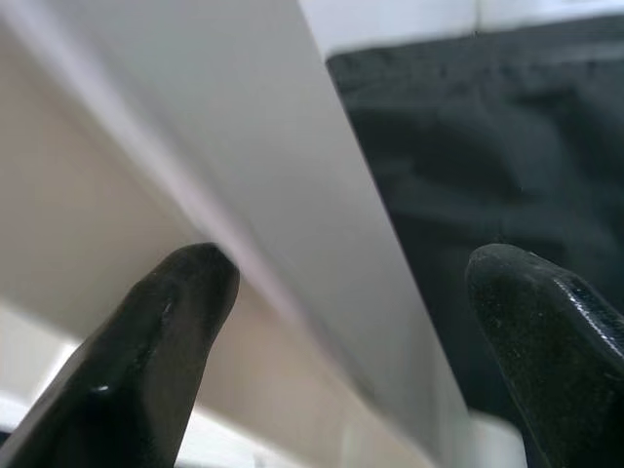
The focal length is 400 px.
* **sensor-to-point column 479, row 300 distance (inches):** 4
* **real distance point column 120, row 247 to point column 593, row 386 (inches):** 4
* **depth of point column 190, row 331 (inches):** 3
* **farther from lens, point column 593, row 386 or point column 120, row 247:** point column 120, row 247
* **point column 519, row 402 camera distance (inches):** 3
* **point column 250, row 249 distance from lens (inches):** 3
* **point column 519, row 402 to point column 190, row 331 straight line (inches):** 3
